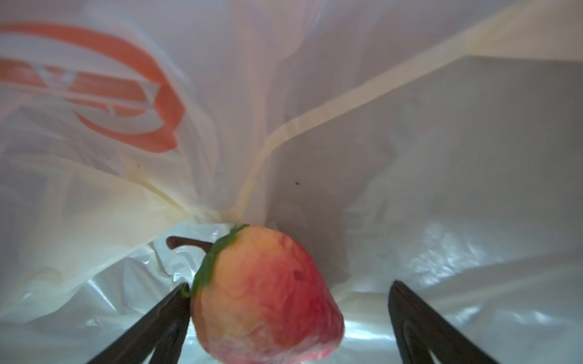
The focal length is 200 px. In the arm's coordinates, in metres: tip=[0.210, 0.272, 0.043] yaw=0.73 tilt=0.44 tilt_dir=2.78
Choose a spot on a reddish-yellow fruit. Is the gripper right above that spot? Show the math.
Reddish-yellow fruit: pixel (268, 299)
Where the gripper would land: (285, 293)
Error right in the image ≈ -0.004 m
Error up in the image ≈ 0.005 m (measured parallel to the ground, though from here the point appears below the landing spot)
Image right, in the arm's axes = (cos(yaw), sin(yaw)) = (cos(0.73), sin(0.73)) = (0.745, 0.667)
Image up, in the arm's axes = (-sin(yaw), cos(yaw)) = (-0.667, 0.745)
Move = error right × image right + error up × image up = -0.004 × (0.745, 0.667) + 0.005 × (-0.667, 0.745) = (-0.006, 0.001) m
Target = tip + move = (0.210, 0.272) + (-0.006, 0.001) = (0.204, 0.273) m
Distance to move = √((-0.006)² + 0.001²) = 0.006 m
Lined up (within 0.02 m)? 0.006 < 0.02, so yes
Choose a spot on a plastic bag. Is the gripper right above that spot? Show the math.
Plastic bag: pixel (410, 142)
Where the gripper would land: (285, 293)
Error right in the image ≈ 0.062 m
Error up in the image ≈ 0.066 m
Image right, in the arm's axes = (cos(yaw), sin(yaw)) = (cos(0.73), sin(0.73)) = (0.745, 0.667)
Image up, in the arm's axes = (-sin(yaw), cos(yaw)) = (-0.667, 0.745)
Move = error right × image right + error up × image up = 0.062 × (0.745, 0.667) + 0.066 × (-0.667, 0.745) = (0.002, 0.091) m
Target = tip + move = (0.210, 0.272) + (0.002, 0.091) = (0.212, 0.363) m
Distance to move = √(0.002² + 0.091²) = 0.091 m
Lined up (within 0.02 m)? 0.091 ≥ 0.02, so no
